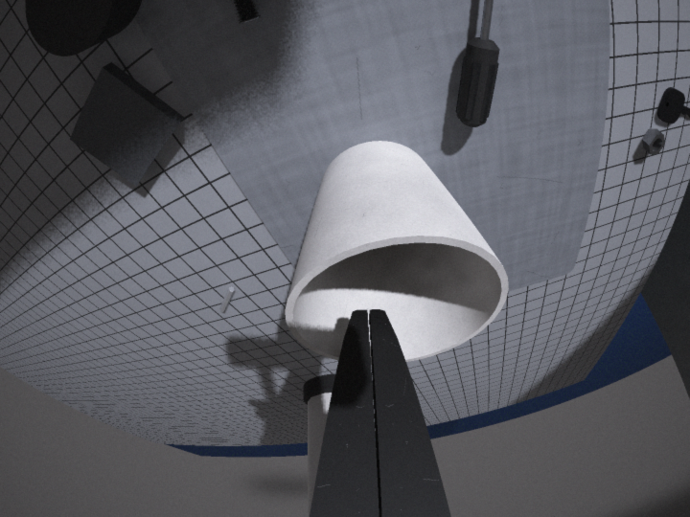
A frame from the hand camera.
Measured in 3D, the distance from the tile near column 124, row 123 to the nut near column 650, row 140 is 32 cm.
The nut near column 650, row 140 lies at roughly 15 cm from the camera.
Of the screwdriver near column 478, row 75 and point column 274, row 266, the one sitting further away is point column 274, row 266.
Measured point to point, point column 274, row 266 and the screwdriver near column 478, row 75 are 18 cm apart.
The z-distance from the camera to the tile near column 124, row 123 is 14 cm.
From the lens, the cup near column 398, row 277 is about 19 cm away.
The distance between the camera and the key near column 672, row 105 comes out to 13 cm.
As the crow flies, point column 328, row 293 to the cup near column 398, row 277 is 4 cm.
